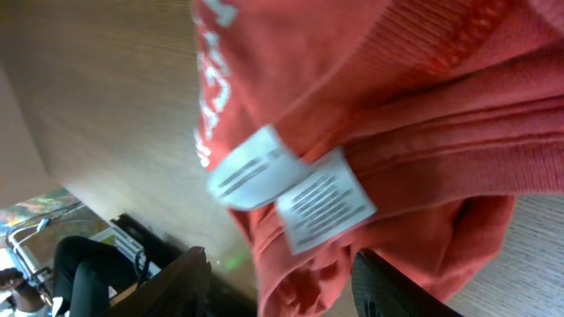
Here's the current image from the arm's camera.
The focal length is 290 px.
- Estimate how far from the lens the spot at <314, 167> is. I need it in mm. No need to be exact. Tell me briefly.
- 90 millimeters from the camera.
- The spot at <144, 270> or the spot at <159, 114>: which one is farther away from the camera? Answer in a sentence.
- The spot at <144, 270> lies farther out.
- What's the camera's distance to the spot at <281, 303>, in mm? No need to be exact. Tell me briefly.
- 146 millimeters, roughly.
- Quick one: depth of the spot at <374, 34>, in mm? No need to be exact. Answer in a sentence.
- Its depth is about 65 millimeters.
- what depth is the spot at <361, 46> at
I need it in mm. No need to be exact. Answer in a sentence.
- I'd estimate 68 millimeters.
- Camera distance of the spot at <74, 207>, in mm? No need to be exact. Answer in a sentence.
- It's 2044 millimeters away.
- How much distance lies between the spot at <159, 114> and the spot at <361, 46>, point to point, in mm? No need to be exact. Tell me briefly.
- 246 millimeters or so.
